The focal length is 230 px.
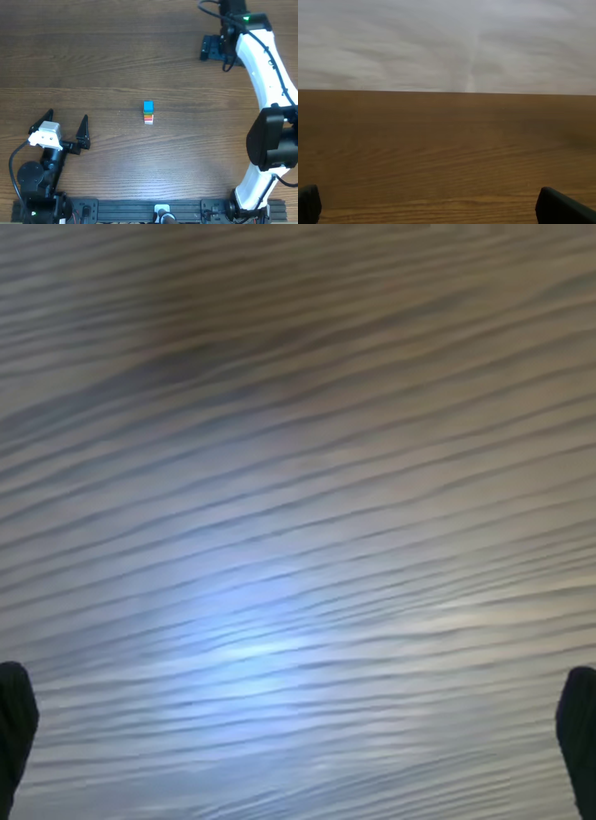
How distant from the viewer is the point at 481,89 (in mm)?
703

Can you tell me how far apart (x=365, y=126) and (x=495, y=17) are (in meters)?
0.430

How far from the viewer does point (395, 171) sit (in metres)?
0.351

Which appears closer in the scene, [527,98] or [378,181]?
[378,181]

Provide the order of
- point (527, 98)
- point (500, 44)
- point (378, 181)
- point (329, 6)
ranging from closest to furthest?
point (378, 181), point (329, 6), point (500, 44), point (527, 98)

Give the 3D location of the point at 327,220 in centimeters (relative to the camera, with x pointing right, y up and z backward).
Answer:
(-14.8, -13.3, -26.0)

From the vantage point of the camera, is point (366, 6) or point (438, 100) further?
point (438, 100)

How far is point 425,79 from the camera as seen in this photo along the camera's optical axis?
63.9 centimetres

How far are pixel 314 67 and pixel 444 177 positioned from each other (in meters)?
0.439

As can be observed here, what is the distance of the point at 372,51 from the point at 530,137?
0.432m

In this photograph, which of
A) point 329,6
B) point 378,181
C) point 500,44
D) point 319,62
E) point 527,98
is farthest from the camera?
point 527,98

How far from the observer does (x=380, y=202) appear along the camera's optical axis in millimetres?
296

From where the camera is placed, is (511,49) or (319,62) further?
(511,49)

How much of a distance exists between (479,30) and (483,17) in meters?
0.033

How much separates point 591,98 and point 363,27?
739 mm

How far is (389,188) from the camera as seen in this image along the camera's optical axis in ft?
1.052

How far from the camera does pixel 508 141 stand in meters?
0.481

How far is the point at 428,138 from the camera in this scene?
1.470 ft

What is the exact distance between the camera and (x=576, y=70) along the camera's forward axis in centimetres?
75.3

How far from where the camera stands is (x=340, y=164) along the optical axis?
1.129 ft

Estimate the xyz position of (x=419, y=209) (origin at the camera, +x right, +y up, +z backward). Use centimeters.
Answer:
(-3.7, -13.0, -29.7)

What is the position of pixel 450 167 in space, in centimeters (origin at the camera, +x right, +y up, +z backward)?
(0.5, -9.4, -38.3)

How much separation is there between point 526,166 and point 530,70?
0.386 metres
